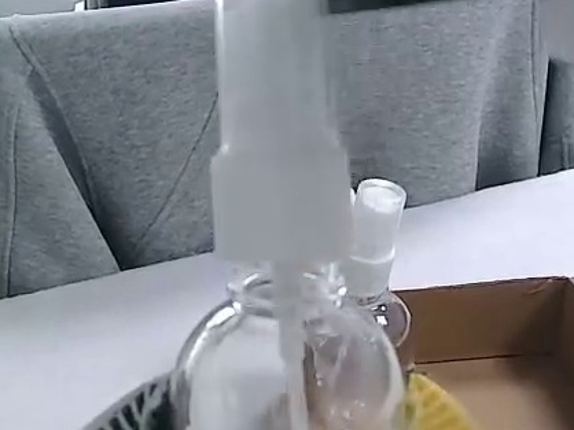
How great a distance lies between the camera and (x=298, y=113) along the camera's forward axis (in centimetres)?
9.7

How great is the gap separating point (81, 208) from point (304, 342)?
0.463 metres

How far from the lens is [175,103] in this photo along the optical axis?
1.645 feet

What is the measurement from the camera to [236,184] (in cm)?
9.8

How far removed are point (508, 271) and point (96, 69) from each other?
13.60 inches

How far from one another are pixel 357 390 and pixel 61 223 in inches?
18.54

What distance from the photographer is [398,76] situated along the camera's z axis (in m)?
0.539

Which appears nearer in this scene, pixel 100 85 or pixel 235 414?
pixel 235 414

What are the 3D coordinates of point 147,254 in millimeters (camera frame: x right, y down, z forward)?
(-130, 37, 569)

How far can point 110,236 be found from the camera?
56.2 centimetres

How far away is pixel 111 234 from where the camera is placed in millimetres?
560

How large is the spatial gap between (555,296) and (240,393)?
0.304 meters

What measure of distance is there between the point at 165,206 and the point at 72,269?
0.101 metres

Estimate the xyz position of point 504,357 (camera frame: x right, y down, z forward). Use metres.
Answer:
(0.131, 0.087, 0.378)

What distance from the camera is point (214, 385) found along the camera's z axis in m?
0.105

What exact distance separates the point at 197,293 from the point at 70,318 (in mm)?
101

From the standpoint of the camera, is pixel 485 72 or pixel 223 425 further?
pixel 485 72

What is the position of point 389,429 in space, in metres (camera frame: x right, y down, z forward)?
(0.018, 0.037, 0.106)

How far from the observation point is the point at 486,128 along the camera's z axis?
1.935 feet

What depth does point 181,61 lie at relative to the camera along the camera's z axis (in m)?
0.486

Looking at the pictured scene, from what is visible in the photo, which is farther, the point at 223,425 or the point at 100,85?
the point at 100,85
